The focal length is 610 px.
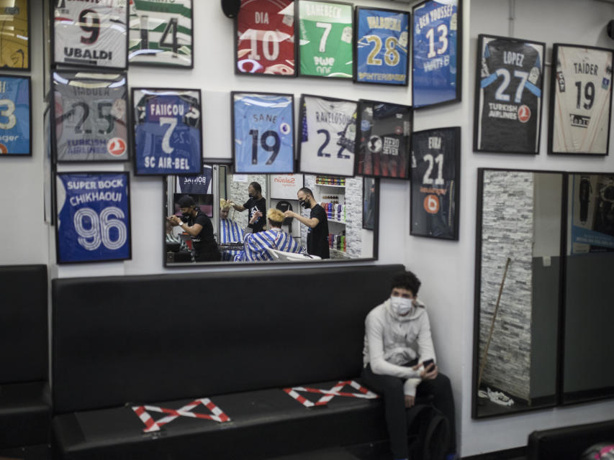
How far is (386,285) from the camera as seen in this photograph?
14.9 ft

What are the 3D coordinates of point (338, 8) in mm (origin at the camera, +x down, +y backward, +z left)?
(-1578, -4381, -225)

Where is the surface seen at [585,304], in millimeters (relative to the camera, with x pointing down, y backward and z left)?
(541, -4498, -2020)

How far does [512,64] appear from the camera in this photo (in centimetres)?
416

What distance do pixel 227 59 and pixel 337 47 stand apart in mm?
818

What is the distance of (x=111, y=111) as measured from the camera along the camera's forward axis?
3779 mm

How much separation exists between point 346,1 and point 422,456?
319cm

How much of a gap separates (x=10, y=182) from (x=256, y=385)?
2.29m

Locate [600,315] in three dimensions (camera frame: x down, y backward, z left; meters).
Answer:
(0.63, -4.56, -2.16)

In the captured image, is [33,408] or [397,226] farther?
[397,226]

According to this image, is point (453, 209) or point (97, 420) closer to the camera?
point (97, 420)

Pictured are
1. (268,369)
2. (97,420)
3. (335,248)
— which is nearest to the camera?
(97,420)

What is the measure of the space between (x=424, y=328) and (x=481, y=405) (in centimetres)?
68

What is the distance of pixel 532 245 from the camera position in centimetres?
432

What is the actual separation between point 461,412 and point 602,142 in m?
2.23

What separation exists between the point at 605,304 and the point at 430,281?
51.3 inches

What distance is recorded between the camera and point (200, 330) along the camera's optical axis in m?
3.98

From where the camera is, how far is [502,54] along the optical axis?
4123mm

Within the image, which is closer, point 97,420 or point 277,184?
point 97,420

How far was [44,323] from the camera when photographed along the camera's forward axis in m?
4.34

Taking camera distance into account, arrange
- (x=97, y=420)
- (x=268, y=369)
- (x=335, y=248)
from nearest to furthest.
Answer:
(x=97, y=420)
(x=268, y=369)
(x=335, y=248)

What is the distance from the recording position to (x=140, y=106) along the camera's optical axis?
3870 millimetres

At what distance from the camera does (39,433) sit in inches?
148
